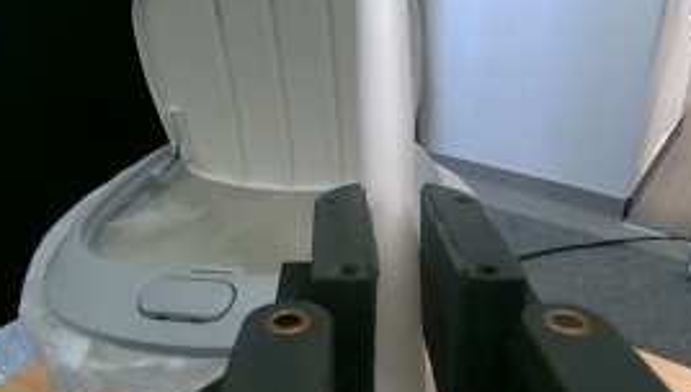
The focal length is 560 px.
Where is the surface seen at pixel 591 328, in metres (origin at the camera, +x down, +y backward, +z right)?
(0.016, -0.069, 0.031)

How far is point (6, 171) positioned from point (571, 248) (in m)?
1.489

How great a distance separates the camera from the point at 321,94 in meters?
0.327

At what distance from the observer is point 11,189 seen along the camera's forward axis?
3.945 feet

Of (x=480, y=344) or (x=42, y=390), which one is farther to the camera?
(x=42, y=390)

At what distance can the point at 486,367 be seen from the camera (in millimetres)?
78

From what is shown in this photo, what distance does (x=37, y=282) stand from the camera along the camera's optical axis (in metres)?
0.278

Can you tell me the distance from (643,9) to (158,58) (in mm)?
1520

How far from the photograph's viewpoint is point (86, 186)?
1.331 metres

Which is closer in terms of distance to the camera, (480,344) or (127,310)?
(480,344)

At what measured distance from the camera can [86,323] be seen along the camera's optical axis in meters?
0.225

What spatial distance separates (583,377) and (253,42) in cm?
29.1

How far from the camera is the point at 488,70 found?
71.90 inches

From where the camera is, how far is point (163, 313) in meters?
0.222

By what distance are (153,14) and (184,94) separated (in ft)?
0.161

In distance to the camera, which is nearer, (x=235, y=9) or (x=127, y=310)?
(x=127, y=310)

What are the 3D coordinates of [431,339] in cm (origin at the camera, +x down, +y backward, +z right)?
(2.3, -9.1, 1.4)

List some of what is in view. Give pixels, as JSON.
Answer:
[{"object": "white stick", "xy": [385, 150]}]
